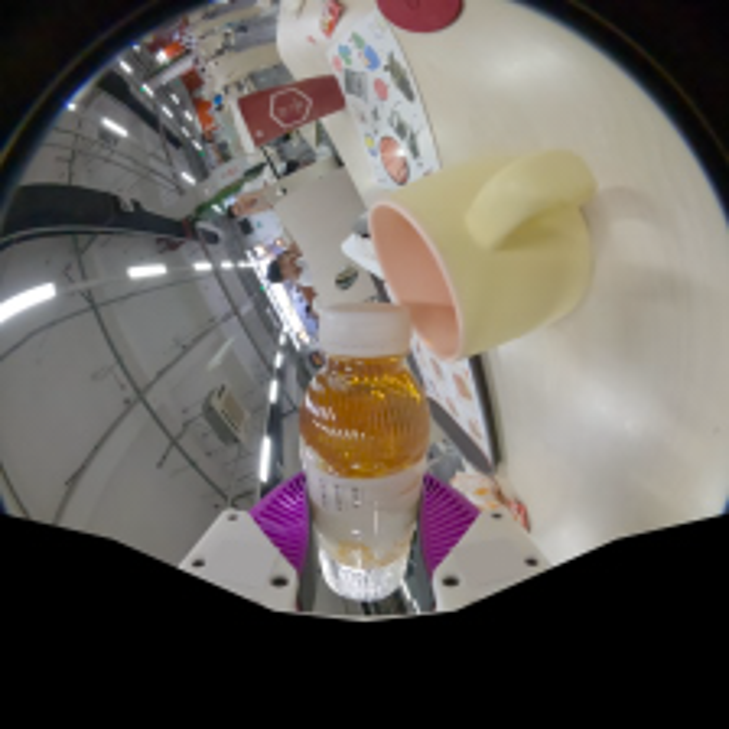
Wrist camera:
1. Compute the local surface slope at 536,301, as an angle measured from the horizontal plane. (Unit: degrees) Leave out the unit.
86
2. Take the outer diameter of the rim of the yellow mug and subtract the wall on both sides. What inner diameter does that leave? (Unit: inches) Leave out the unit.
3.1
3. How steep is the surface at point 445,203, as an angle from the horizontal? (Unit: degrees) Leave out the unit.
82
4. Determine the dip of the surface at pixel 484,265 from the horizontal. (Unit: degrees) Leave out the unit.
82
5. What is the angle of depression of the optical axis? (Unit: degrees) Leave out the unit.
3
